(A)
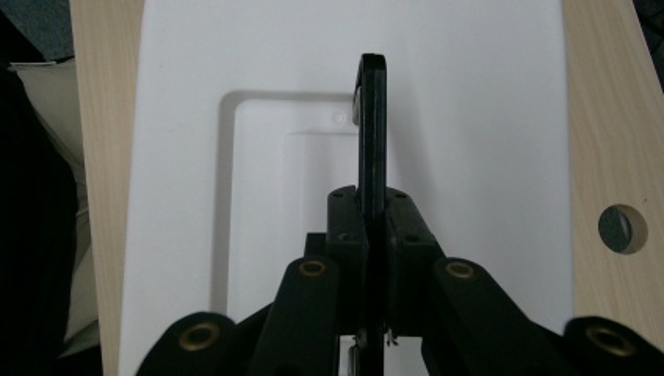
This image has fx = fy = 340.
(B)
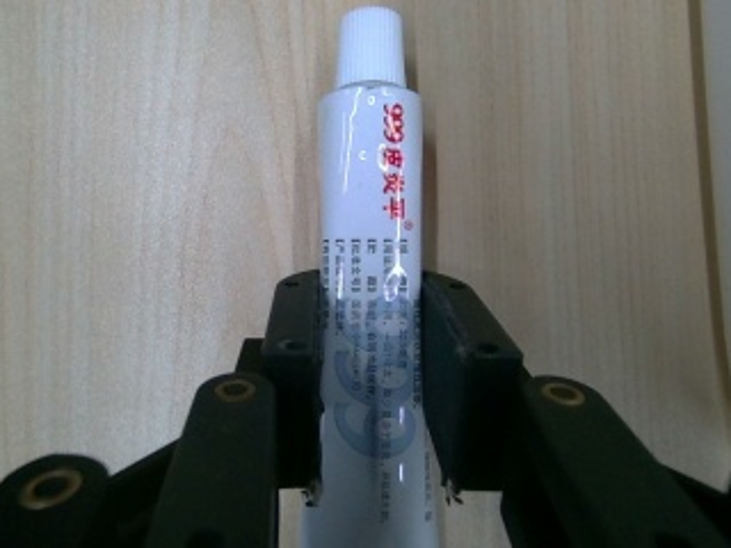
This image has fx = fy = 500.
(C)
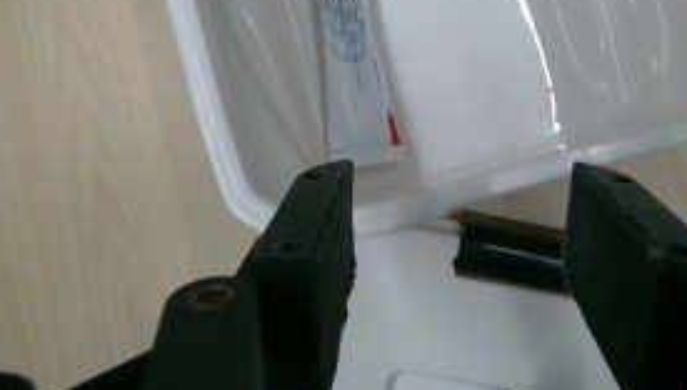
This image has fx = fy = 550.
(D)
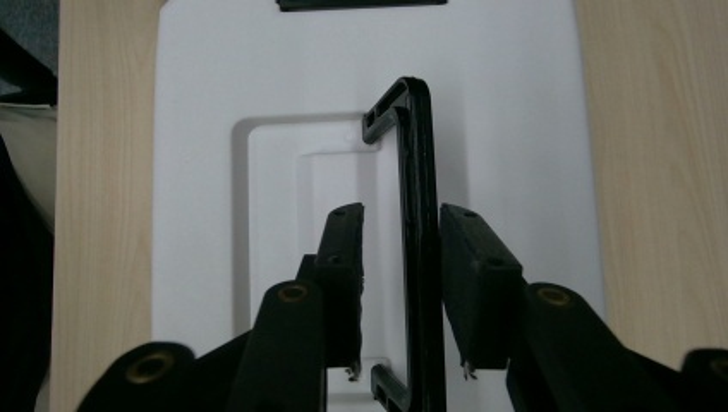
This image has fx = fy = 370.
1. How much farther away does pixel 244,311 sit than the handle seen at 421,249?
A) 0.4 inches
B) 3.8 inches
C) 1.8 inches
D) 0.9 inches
C
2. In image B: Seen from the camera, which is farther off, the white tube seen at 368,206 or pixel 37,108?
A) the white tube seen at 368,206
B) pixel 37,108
B
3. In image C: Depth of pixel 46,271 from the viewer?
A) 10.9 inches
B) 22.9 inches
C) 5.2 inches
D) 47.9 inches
A
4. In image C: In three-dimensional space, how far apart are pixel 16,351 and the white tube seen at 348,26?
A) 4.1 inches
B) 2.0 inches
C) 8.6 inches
C
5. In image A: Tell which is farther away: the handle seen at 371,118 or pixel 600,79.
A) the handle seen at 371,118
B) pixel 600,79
B
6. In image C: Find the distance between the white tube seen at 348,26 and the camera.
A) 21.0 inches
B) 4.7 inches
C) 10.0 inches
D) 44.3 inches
C
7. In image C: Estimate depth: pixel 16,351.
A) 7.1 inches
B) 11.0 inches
B
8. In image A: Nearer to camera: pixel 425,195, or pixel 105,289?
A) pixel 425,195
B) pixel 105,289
A
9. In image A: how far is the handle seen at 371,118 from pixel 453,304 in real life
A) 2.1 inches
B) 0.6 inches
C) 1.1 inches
A
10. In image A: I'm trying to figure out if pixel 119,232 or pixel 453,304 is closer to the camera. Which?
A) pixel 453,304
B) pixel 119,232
A
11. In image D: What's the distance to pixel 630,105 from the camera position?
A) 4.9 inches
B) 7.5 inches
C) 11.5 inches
C
